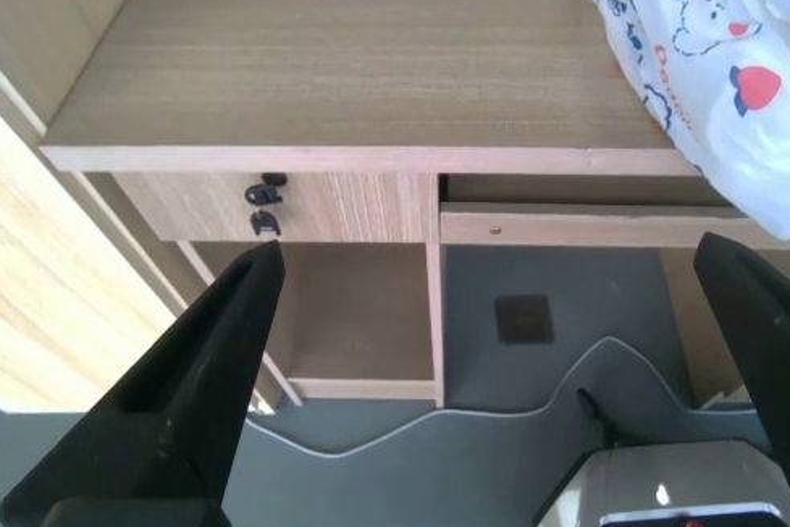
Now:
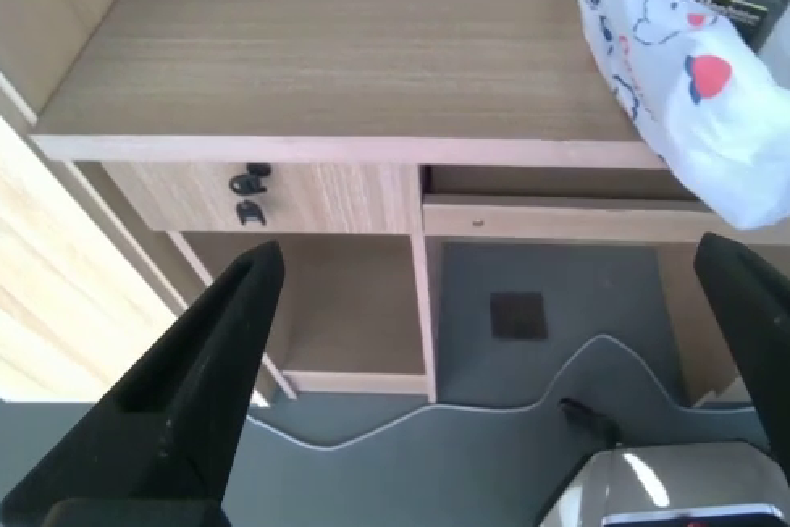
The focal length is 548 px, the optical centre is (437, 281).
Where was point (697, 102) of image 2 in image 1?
[742, 114]
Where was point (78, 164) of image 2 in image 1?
[88, 175]
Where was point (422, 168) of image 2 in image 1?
[441, 177]
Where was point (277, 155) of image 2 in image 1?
[293, 165]
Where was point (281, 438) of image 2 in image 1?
[287, 446]
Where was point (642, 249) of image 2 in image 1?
[646, 250]
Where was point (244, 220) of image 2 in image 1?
[259, 230]
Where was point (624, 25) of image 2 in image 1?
[662, 35]
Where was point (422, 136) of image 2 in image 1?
[441, 145]
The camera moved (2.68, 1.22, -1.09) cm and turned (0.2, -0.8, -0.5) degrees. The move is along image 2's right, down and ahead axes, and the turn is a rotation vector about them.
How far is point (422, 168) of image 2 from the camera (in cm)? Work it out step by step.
Match in image 1: (441, 177)
Lens distortion: small
Without the rotation = (441, 177) rotated by (-0.2, 0.8, 0.5) degrees = (450, 179)
Shift in x = 450 − 422 = 28 px
Pixels from centre = 450 − 437 = 13 px
Depth = (focal length × move right − pixels from centre × move ahead) / shift = (548 × 2.68 − 13 × (-1.09)) / 28 = (1468.64 − (-14.17)) / 28 = 1482.81 / 28 = 53.0 cm
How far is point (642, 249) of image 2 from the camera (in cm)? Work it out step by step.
Match in image 1: (646, 250)
Lens distortion: small
Without the rotation = (646, 250) rotated by (-0.2, 0.8, 0.5) degrees = (655, 254)
Shift in x = 655 − 642 = 13 px
Pixels from centre = 655 − 437 = 218 px
Depth = (focal length × move right − pixels from centre × move ahead) / shift = (548 × 2.68 − 218 × (-1.09)) / 13 = (1468.64 − (-237.62)) / 13 = 1706.26 / 13 = 131.3 cm
